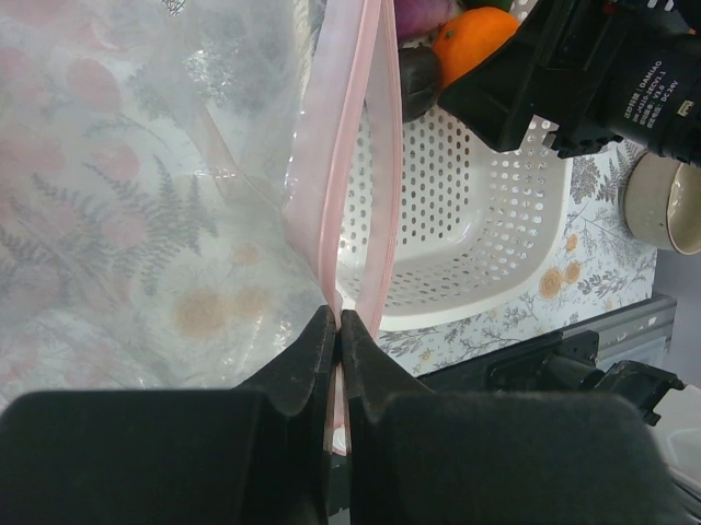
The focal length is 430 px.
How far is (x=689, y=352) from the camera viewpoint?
2.151 ft

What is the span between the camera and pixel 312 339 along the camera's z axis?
0.11m

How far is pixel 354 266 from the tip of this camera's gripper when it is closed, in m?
0.23

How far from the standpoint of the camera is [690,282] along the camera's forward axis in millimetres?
633

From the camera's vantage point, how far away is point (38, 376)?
0.942 ft

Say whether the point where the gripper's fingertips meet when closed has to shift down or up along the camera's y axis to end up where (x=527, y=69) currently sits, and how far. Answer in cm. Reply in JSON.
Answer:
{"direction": "up", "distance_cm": 12.7}

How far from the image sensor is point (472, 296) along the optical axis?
1.140ft

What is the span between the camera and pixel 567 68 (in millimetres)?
238

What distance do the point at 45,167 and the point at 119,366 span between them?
144 mm

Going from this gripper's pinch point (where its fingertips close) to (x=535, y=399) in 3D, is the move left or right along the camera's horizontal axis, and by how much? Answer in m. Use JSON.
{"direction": "right", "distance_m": 0.016}

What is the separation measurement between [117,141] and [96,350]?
145 mm

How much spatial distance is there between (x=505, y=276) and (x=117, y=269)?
1.010 feet

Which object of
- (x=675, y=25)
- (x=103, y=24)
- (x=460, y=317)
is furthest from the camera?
(x=460, y=317)

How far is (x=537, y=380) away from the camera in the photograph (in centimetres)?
52.1

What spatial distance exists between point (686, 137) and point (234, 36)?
0.921ft

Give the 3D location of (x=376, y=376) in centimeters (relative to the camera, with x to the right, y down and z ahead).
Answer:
(0.7, 2.2, 8.6)

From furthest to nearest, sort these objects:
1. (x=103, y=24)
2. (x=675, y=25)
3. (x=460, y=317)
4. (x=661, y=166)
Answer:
(x=661, y=166) > (x=460, y=317) > (x=103, y=24) > (x=675, y=25)

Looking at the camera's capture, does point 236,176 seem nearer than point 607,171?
Yes

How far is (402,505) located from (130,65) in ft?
1.05

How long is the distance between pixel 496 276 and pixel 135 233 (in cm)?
29.2

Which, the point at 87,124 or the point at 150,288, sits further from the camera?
the point at 150,288

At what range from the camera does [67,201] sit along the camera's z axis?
0.902 ft

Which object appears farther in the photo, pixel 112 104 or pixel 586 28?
pixel 112 104

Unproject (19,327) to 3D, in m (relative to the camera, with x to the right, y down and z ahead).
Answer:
(-0.210, 0.040, 0.276)

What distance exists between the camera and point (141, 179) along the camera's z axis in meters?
0.29

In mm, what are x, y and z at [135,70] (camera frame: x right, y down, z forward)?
(-135, -128, 277)

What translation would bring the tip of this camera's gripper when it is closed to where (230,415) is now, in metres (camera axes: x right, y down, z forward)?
(-0.007, -0.007, -0.117)
